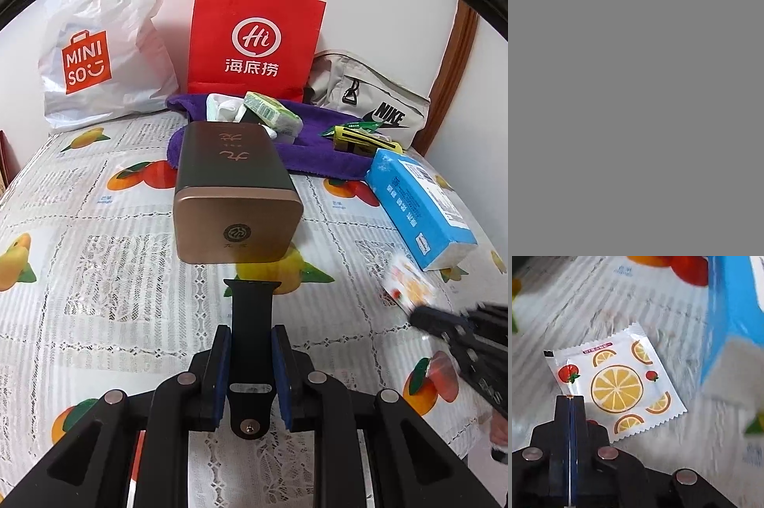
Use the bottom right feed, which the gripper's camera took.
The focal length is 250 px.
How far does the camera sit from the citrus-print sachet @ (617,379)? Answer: It's about 14.8 cm away.
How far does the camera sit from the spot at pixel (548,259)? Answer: It's about 19.9 cm away.
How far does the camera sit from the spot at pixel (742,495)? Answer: It's about 12.4 cm away.
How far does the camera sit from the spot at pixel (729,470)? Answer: It's about 13.0 cm away.
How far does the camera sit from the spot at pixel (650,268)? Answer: It's about 20.5 cm away.
